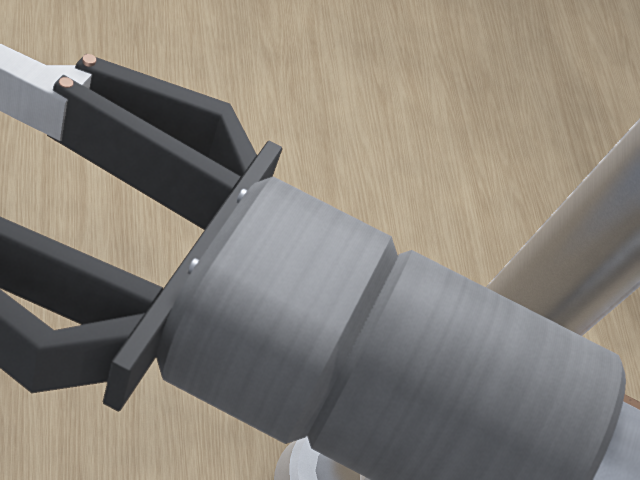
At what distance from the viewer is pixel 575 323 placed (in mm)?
452

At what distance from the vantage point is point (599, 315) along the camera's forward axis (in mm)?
449

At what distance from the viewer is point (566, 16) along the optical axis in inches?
41.96

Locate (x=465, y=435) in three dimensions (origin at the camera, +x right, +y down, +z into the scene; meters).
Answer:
(0.041, 0.055, 0.301)

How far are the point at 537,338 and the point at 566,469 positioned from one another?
0.126 feet

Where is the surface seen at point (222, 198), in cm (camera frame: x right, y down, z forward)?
(-3.2, -1.4, 35.2)

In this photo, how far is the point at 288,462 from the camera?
678 millimetres

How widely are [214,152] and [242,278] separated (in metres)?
0.082

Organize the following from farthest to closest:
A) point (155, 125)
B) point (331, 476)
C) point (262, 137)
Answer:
1. point (262, 137)
2. point (331, 476)
3. point (155, 125)

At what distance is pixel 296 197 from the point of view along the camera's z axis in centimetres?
33.7

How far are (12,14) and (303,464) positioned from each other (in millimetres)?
395

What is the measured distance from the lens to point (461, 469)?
30.4cm

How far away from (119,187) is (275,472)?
0.748ft

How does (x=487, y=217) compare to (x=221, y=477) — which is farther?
(x=487, y=217)

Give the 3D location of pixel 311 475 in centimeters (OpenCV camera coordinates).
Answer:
(-0.5, 14.7, 67.3)

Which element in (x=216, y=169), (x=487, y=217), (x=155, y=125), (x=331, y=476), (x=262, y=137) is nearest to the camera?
(x=216, y=169)

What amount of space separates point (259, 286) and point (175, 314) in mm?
25

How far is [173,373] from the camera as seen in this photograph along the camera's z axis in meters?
0.319

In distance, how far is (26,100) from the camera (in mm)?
363

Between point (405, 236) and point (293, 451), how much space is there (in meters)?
0.230

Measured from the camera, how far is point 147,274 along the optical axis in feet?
2.413

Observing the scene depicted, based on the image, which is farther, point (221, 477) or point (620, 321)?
point (620, 321)

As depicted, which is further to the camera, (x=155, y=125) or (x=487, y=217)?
(x=487, y=217)
